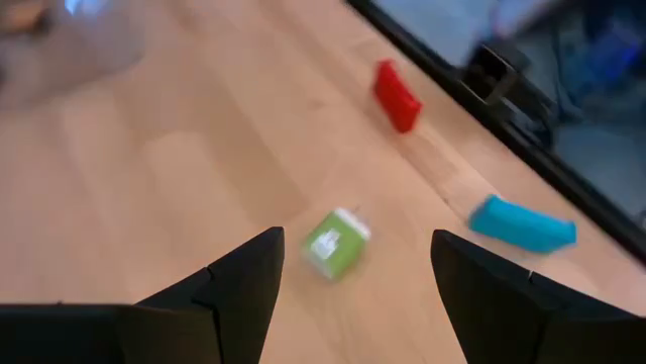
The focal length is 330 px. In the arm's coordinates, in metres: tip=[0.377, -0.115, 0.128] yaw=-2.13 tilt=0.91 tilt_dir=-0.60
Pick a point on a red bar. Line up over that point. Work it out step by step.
Red bar: at (397, 96)
Where the gripper would land: (331, 316)
Offset right in the picture ~ 0.057 m
Offset up in the picture ~ 0.180 m
Picture right, in the arm's axes = (cos(yaw), sin(yaw)) = (cos(-2.13), sin(-2.13)) = (-0.531, -0.848)
Picture up, in the arm's axes = (-sin(yaw), cos(yaw)) = (0.848, -0.531)
Move = offset right * picture right + offset up * picture up = 0.057 * (-0.531, -0.848) + 0.180 * (0.848, -0.531) = (0.122, -0.144) m
Goal = tip + move = (0.377, -0.115) + (0.122, -0.144) = (0.499, -0.259) m
Length of the move = sqrt(0.122**2 + (-0.144)**2) = 0.189 m
Lined up before the move (within 0.02 m)? 0.189 >= 0.02, so no
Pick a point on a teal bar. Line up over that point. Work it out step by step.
Teal bar: at (523, 224)
Where the gripper would land: (331, 316)
Offset right in the picture ~ 0.133 m
Offset up in the picture ~ 0.056 m
Picture right, in the arm's axes = (cos(yaw), sin(yaw)) = (cos(-2.13), sin(-2.13)) = (-0.531, -0.848)
Picture up, in the arm's axes = (-sin(yaw), cos(yaw)) = (0.848, -0.531)
Move = offset right * picture right + offset up * picture up = 0.133 * (-0.531, -0.848) + 0.056 * (0.848, -0.531) = (-0.023, -0.143) m
Goal = tip + move = (0.377, -0.115) + (-0.023, -0.143) = (0.354, -0.258) m
Length of the move = sqrt((-0.023)**2 + (-0.143)**2) = 0.145 m
Lined up before the move (within 0.02 m)? 0.145 >= 0.02, so no
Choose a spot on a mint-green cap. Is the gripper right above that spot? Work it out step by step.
Mint-green cap: at (335, 243)
Where the gripper would land: (331, 316)
Offset right in the picture ~ 0.001 m
Offset up in the picture ~ 0.040 m
Picture right, in the arm's axes = (cos(yaw), sin(yaw)) = (cos(-2.13), sin(-2.13)) = (-0.531, -0.848)
Picture up, in the arm's axes = (-sin(yaw), cos(yaw)) = (0.848, -0.531)
Move = offset right * picture right + offset up * picture up = 0.001 * (-0.531, -0.848) + 0.040 * (0.848, -0.531) = (0.033, -0.022) m
Goal = tip + move = (0.377, -0.115) + (0.033, -0.022) = (0.410, -0.137) m
Length of the move = sqrt(0.033**2 + (-0.022)**2) = 0.040 m
Lined up (within 0.02 m)? 0.040 >= 0.02, so no
